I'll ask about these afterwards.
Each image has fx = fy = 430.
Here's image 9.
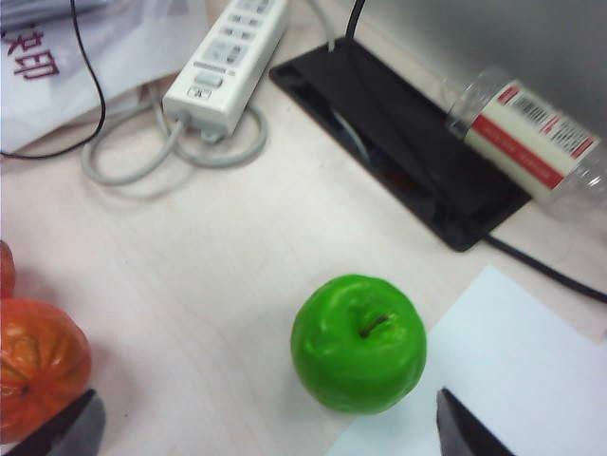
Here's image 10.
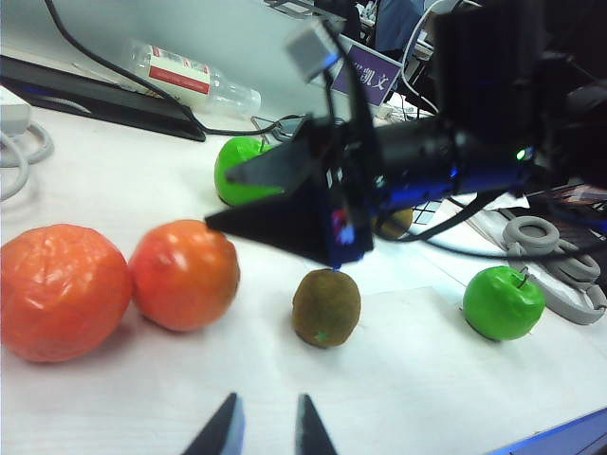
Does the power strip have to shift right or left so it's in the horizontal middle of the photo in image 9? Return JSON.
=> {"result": "right"}
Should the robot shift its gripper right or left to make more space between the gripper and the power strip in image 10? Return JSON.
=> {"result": "right"}
